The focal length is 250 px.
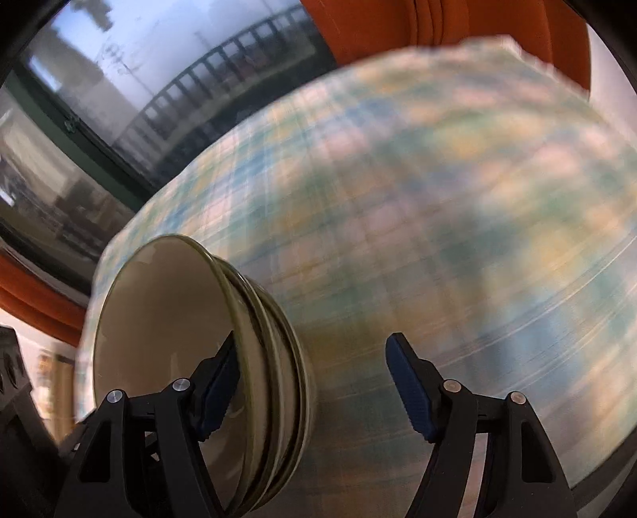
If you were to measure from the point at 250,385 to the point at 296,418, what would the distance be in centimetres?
3.4

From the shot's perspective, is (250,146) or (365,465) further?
(250,146)

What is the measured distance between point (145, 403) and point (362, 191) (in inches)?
8.14

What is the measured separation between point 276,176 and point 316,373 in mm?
218

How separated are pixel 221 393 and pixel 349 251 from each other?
0.132 m

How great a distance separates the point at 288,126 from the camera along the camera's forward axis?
1.072 ft

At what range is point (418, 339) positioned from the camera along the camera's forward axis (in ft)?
0.433

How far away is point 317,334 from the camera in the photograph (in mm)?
161

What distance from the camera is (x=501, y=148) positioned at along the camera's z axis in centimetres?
15.6

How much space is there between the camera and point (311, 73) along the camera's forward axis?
471mm

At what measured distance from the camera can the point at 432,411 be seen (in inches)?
2.44

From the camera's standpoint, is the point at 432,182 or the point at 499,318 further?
the point at 432,182

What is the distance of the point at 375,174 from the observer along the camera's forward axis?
0.204m

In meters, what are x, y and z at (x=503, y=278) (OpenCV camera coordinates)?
(0.117, 0.003, 0.122)

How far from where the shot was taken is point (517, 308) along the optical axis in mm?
110

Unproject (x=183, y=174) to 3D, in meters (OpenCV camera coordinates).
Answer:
(-0.273, -0.202, 0.422)

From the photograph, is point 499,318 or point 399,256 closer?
point 499,318
